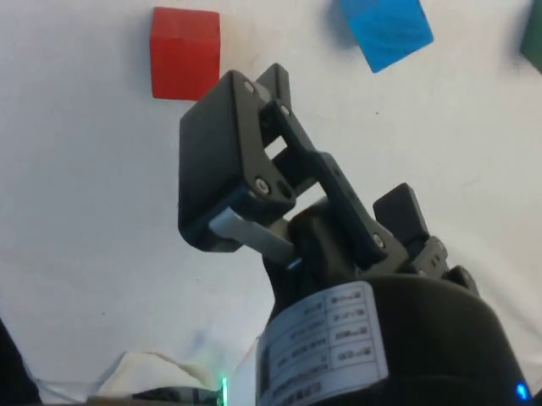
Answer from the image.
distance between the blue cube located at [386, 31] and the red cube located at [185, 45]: 6 inches
